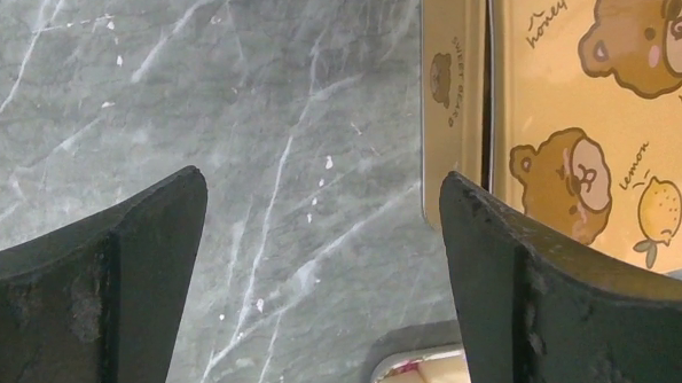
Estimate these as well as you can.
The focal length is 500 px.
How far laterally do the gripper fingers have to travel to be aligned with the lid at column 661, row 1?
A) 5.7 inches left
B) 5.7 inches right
B
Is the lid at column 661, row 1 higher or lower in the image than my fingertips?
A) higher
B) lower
A
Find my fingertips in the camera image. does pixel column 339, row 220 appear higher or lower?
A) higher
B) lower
B
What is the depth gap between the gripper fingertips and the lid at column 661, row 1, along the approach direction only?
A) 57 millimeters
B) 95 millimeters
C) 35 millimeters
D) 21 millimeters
B
